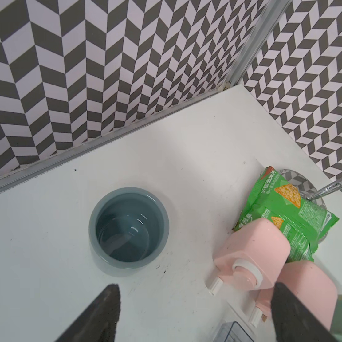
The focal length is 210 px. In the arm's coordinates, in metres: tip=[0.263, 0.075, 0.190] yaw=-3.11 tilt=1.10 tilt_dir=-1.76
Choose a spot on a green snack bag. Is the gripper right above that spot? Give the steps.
Green snack bag: pixel (284, 209)
Going straight down, the gripper lands at: (120, 307)
Error right in the picture ~ 0.216 m
Error up in the picture ~ 0.122 m
Picture right, in the arm's axes = (cos(yaw), sin(yaw)) = (cos(-3.11), sin(-3.11)) = (-1.000, -0.032)
Picture up, in the arm's axes = (-sin(yaw), cos(yaw)) = (0.032, -1.000)
Move = error right * picture right + error up * picture up = 0.216 * (-1.000, -0.032) + 0.122 * (0.032, -1.000) = (-0.212, -0.129) m
New position = tip + move = (0.263, 0.075) + (-0.212, -0.129) = (0.051, -0.054) m
Length of the move = sqrt((-0.212)**2 + (-0.129)**2) = 0.248 m
Lined up (within 0.02 m)? 0.248 >= 0.02, so no
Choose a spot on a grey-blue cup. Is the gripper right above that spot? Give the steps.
Grey-blue cup: pixel (129, 228)
Going straight down, the gripper lands at: (120, 307)
Error right in the picture ~ -0.006 m (as if seen from straight overhead; perspective puts the point's pixel right of the landing spot)
Error up in the picture ~ 0.079 m
Picture right, in the arm's axes = (cos(yaw), sin(yaw)) = (cos(-3.11), sin(-3.11)) = (-1.000, -0.032)
Picture up, in the arm's axes = (-sin(yaw), cos(yaw)) = (0.032, -1.000)
Move = error right * picture right + error up * picture up = -0.006 * (-1.000, -0.032) + 0.079 * (0.032, -1.000) = (0.009, -0.079) m
New position = tip + move = (0.263, 0.075) + (0.009, -0.079) = (0.272, -0.004) m
Length of the move = sqrt(0.009**2 + (-0.079)**2) = 0.080 m
Lined up (within 0.02 m)? 0.080 >= 0.02, so no
